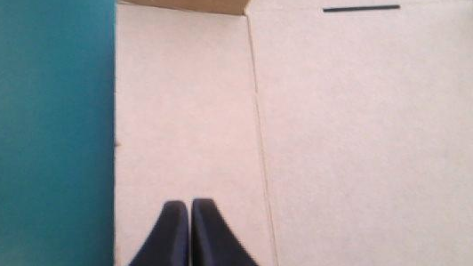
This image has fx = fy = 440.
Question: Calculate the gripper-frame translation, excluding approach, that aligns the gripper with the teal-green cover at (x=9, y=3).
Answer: 13.3 cm left, 3.3 cm up

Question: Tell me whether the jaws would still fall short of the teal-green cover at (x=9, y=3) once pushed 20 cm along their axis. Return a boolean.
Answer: True

